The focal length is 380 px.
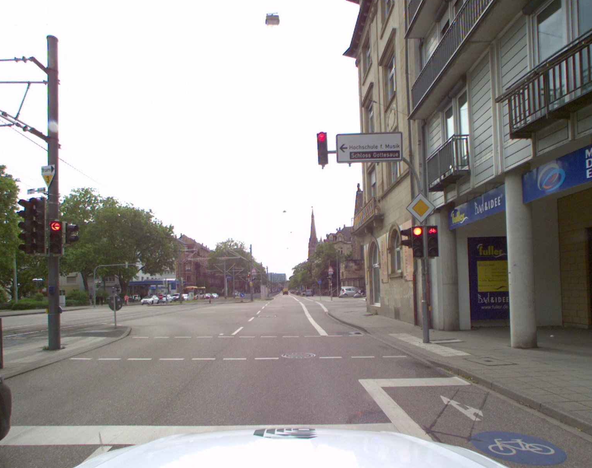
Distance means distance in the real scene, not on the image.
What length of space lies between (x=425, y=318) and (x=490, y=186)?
15.0ft

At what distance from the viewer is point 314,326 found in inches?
611

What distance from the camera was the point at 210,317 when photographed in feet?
68.4

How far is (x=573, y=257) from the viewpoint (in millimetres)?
11987

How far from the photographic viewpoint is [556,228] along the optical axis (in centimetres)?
1266

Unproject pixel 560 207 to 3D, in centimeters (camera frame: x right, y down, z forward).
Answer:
(839, -76, 1269)

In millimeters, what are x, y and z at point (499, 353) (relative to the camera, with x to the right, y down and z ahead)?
(4149, 2441, 7681)

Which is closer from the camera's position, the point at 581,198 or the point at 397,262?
the point at 581,198

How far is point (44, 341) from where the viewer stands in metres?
10.6

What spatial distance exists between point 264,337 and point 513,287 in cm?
692

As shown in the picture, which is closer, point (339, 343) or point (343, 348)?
point (343, 348)

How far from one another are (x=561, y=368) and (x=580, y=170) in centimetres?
354

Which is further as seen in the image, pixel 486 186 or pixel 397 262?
pixel 397 262

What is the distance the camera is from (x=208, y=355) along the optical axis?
815 cm

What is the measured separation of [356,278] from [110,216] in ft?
152

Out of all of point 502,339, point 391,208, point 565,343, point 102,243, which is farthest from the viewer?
point 102,243

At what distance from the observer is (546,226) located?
499 inches

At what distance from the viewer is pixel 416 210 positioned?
10378 mm

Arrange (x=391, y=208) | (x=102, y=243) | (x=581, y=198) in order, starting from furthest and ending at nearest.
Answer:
(x=102, y=243) > (x=391, y=208) > (x=581, y=198)

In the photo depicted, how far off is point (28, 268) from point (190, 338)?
248 feet

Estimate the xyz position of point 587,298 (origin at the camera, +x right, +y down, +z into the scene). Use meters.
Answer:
(8.53, 1.94, 11.34)

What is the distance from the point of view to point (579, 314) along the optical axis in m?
11.6

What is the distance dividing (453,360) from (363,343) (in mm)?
3101
